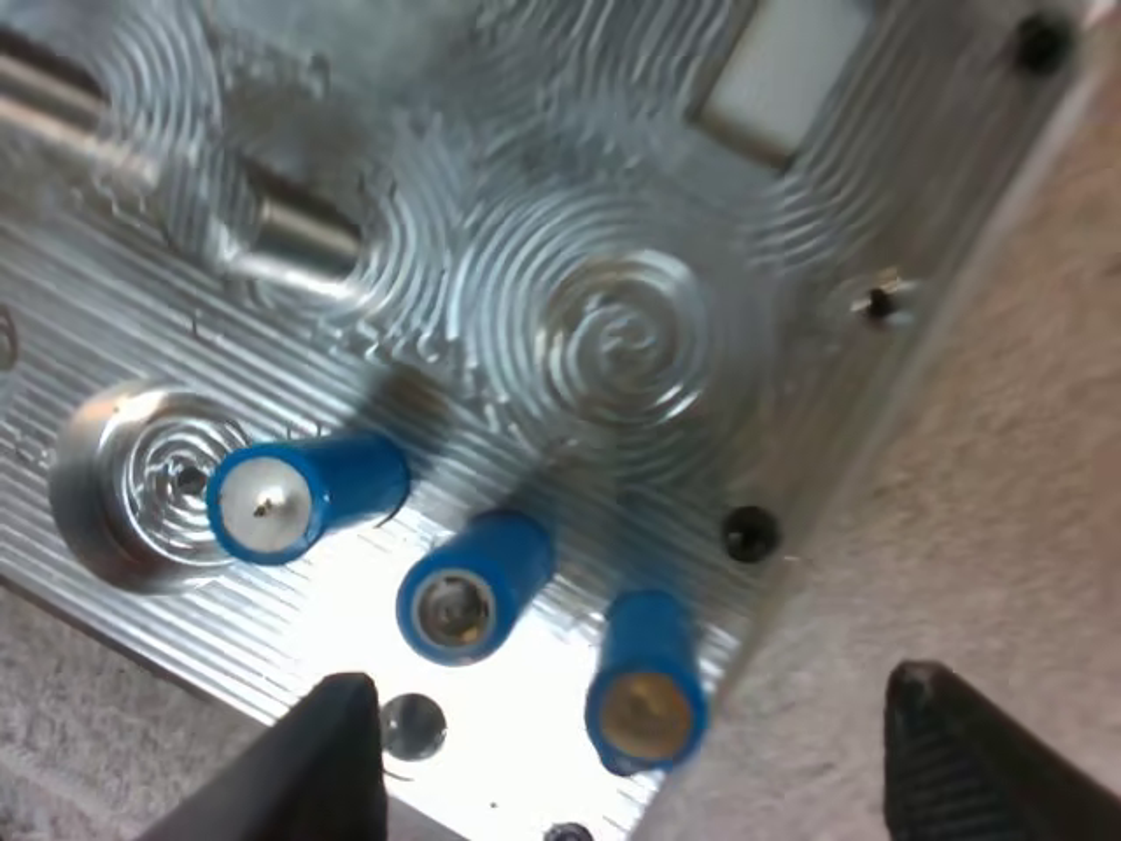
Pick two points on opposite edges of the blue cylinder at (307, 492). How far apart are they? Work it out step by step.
Physical span ≈ 1.5 cm
Edge pixels: (299, 441), (316, 541)
Span in the image = √((316 - 299)² + (541 - 441)²) = 101 px
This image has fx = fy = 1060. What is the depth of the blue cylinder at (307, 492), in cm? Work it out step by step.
Distance from the camera = focal length × physical span / span in the image = 1060 × 1.5 / 101 = 15.7 cm
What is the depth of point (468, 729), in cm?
20.2
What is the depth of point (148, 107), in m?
0.195
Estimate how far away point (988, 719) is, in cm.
9.7
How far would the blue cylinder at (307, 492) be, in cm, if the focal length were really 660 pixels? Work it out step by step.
Distance from the camera = focal length × physical span / span in the image = 660 × 1.5 / 101 = 9.8 cm
